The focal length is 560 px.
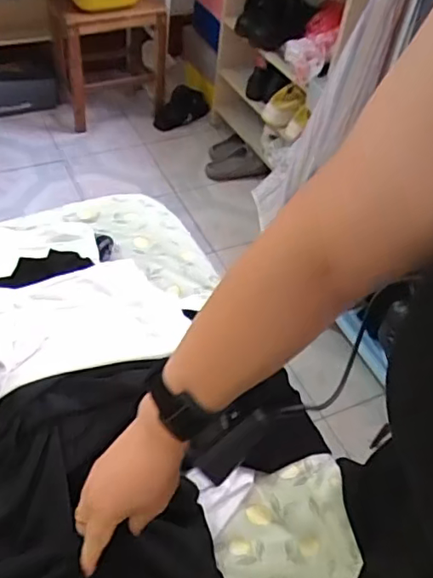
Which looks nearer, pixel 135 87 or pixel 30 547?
pixel 30 547

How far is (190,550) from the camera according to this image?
0.569m

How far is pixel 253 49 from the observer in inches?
74.22

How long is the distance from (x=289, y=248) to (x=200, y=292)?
447 mm

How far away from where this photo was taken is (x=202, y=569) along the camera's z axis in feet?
1.839

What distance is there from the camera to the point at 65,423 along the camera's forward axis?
59.1 cm

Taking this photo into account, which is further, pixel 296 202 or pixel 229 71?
pixel 229 71

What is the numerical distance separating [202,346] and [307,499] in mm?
312

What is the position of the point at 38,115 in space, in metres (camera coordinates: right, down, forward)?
(-0.654, -0.639, 2.041)

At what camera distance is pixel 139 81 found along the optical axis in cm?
205.0

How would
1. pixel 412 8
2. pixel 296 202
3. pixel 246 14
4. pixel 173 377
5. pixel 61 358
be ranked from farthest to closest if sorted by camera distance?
pixel 246 14
pixel 412 8
pixel 61 358
pixel 173 377
pixel 296 202

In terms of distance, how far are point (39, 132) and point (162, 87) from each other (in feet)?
1.734

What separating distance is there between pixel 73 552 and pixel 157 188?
145.4cm

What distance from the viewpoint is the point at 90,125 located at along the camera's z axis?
1.994 metres

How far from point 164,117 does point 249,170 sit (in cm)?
40.8

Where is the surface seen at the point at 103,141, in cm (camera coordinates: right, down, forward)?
(-40.2, -52.2, 198.2)

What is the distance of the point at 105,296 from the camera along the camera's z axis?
2.505 ft

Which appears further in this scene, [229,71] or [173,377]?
[229,71]

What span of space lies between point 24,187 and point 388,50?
1217 millimetres

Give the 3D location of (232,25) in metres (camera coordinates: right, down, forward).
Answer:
(0.051, -0.850, 1.828)

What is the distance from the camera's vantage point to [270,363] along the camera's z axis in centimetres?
43.8

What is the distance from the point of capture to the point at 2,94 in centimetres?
205.7

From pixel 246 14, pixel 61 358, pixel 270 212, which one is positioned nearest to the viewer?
pixel 61 358
